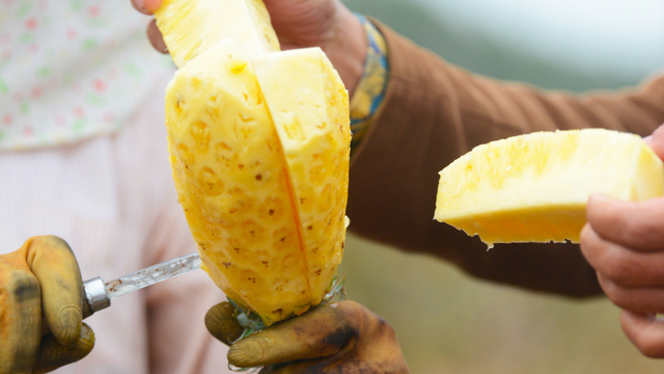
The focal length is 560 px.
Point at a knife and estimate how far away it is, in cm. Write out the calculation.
Position in the image: (129, 285)
Opposite edges: (42, 320), (199, 256)
Span in the image = √((199 − 42)² + (320 − 256)²) = 170 px
Physical span ≈ 9.5 cm
Distance from the camera = focal length × physical span ÷ span in the image = 560 × 9.5 ÷ 170 = 31.3 cm
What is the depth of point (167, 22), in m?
0.337
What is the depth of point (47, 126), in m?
0.459
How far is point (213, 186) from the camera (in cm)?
26.2
